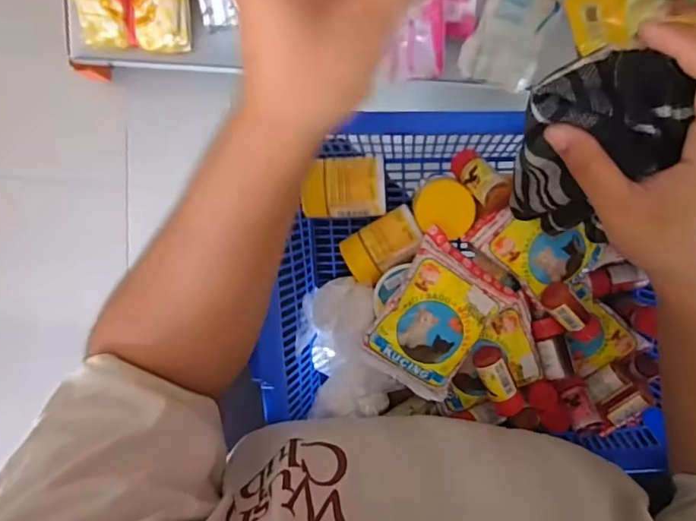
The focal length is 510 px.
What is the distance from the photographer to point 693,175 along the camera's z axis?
22.3 centimetres

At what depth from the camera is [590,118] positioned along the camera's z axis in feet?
0.80

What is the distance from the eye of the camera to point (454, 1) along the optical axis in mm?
724

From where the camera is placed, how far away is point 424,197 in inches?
14.89

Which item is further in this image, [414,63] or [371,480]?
[414,63]

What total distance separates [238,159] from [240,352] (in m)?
0.13

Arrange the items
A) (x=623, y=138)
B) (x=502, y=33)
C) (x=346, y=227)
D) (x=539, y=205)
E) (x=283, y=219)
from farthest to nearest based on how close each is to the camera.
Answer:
1. (x=502, y=33)
2. (x=346, y=227)
3. (x=539, y=205)
4. (x=283, y=219)
5. (x=623, y=138)

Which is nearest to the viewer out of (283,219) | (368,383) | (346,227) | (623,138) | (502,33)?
(623,138)

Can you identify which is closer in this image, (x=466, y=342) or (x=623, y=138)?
(x=623, y=138)

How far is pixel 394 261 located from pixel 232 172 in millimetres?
166

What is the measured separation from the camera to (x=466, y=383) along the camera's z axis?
0.39 meters

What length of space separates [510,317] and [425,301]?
80 millimetres

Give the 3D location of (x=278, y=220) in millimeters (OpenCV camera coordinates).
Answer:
(-36, -20, 282)

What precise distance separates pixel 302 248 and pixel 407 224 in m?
0.09

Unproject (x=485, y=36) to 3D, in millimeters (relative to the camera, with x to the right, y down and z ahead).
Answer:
(198, -317, 724)

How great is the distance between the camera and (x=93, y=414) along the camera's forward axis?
0.29 meters

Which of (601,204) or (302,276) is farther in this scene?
(302,276)

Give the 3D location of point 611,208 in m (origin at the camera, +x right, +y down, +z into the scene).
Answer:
(0.135, -0.027, 0.245)

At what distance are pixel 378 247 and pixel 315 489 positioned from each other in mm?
186

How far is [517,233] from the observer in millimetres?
362

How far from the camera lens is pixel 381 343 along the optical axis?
0.37m

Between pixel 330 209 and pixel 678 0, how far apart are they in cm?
68.7

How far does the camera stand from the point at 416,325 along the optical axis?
357 mm
